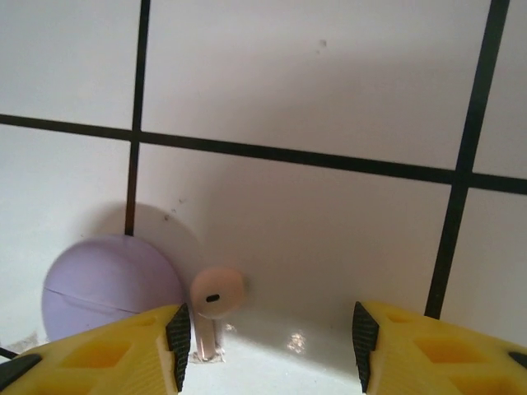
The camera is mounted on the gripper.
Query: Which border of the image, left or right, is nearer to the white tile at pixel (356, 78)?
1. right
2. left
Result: 1
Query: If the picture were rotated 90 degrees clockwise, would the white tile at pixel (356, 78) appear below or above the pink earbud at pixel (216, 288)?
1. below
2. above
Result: 1
